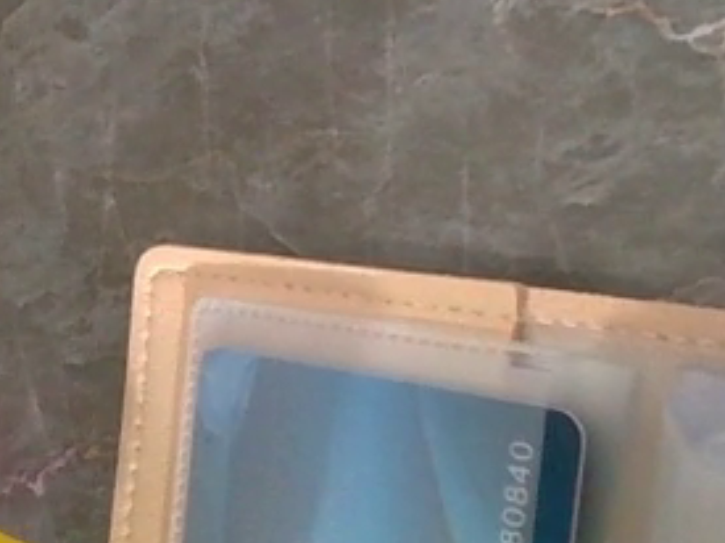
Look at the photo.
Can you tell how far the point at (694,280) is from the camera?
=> 9.8 centimeters.
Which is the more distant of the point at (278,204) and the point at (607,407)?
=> The point at (278,204).
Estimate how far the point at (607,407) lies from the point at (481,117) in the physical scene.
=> 3.7 centimeters.
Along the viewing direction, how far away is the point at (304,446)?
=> 12.3 centimeters.
